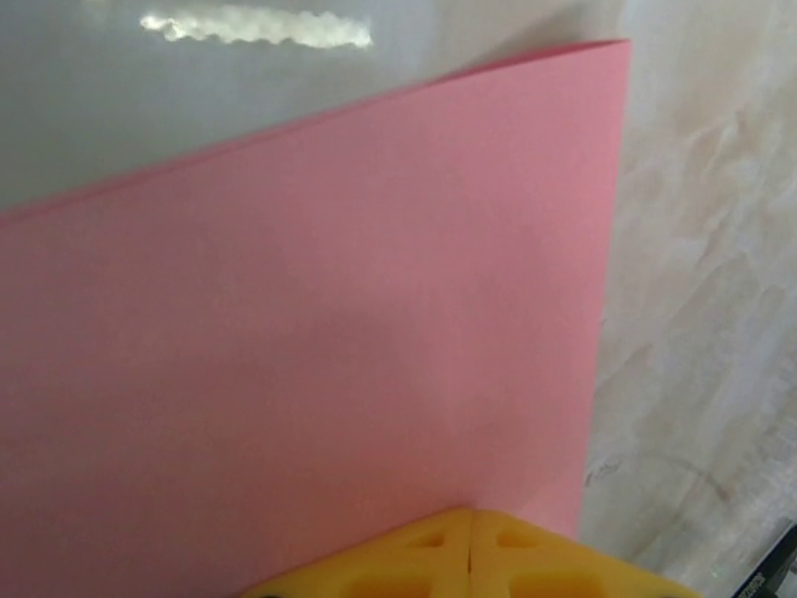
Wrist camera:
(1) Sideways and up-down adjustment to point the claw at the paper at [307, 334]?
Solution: Left: 0.6 inches, up: 1.8 inches
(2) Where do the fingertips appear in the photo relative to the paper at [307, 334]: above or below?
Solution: Below
